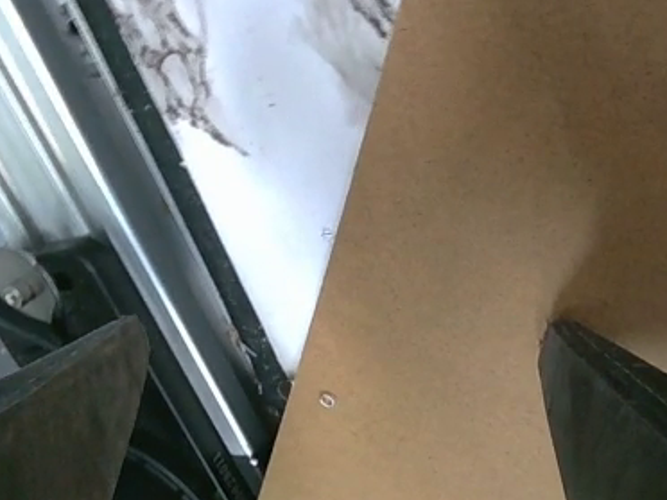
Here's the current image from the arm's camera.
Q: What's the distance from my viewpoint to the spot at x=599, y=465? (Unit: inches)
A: about 4.4 in
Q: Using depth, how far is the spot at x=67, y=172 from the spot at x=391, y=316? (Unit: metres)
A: about 0.105 m
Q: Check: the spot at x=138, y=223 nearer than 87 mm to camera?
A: no
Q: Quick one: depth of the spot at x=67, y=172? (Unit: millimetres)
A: about 207 mm
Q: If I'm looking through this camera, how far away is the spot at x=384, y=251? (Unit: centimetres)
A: about 16.5 cm
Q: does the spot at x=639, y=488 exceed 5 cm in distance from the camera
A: yes
